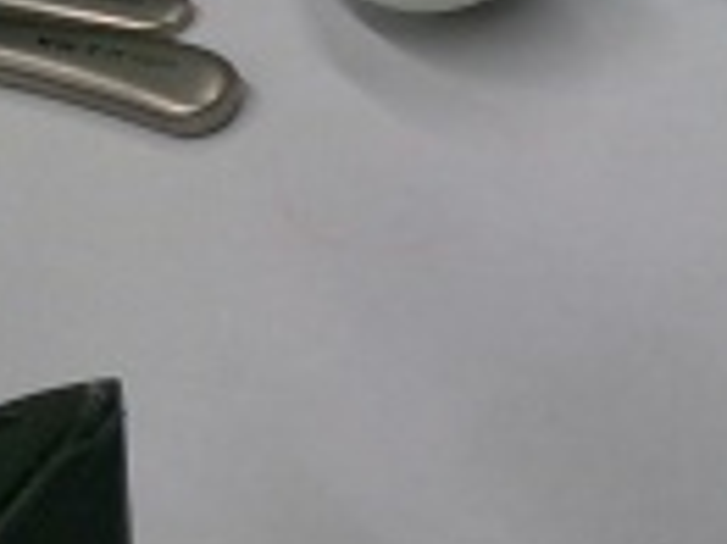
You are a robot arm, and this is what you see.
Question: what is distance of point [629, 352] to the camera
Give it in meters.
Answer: 0.163 meters.

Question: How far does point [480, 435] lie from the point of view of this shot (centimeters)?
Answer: 15.7 centimeters.

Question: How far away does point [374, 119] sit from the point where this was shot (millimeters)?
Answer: 205 millimeters.

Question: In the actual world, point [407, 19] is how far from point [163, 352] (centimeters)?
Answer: 8.4 centimeters.

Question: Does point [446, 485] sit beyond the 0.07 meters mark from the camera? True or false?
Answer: True.

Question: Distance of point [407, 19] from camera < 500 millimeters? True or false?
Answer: True.

